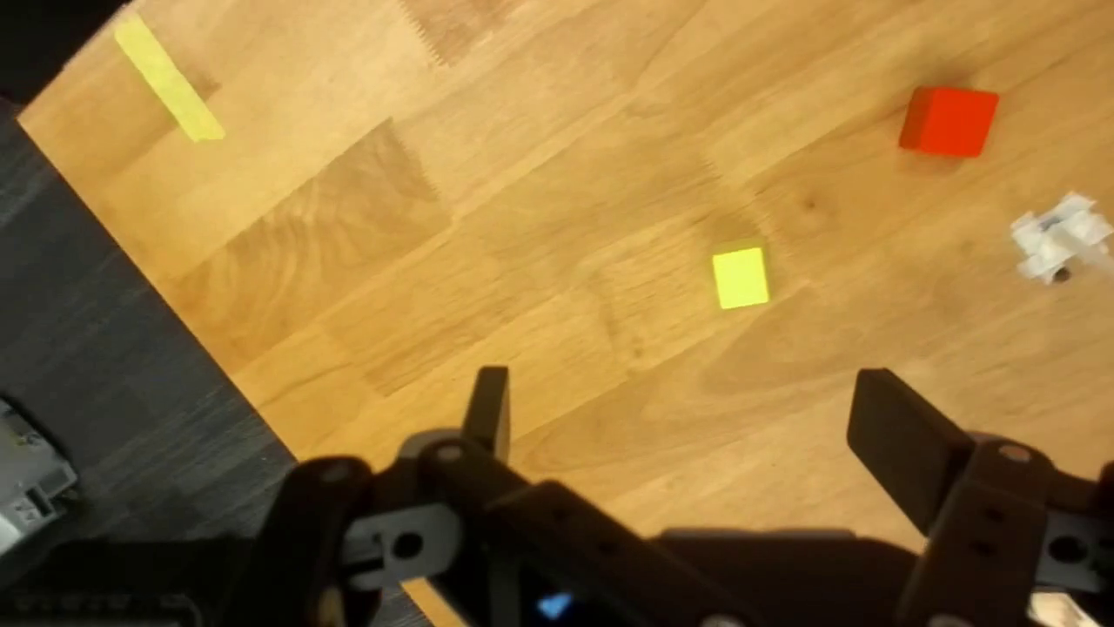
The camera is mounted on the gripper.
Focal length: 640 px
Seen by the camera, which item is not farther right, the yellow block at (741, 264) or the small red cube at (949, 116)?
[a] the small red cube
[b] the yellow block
b

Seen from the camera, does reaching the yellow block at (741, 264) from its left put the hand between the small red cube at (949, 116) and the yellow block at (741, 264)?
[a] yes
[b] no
b

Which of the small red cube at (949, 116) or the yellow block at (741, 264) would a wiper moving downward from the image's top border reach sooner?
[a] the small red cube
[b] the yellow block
a

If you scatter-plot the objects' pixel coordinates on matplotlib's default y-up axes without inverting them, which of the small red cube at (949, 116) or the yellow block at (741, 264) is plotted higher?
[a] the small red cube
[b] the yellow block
b

